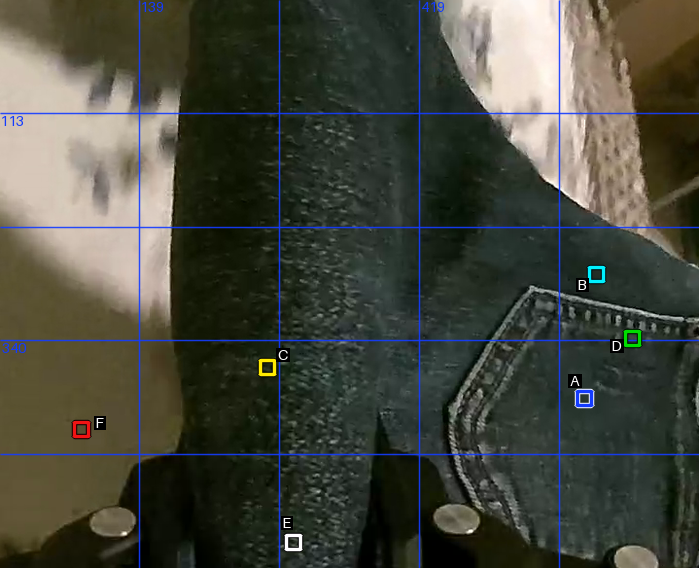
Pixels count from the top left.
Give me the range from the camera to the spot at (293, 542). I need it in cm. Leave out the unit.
8

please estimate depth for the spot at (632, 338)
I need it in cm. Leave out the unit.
21

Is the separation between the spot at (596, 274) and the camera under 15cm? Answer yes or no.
no

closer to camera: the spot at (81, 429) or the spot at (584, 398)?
spot at (584, 398)

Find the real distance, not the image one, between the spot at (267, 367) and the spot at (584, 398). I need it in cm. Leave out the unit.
14

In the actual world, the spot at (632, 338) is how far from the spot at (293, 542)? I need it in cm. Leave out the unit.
17

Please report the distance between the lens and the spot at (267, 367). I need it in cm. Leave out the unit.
9

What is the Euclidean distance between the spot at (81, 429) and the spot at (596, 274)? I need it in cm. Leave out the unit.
25

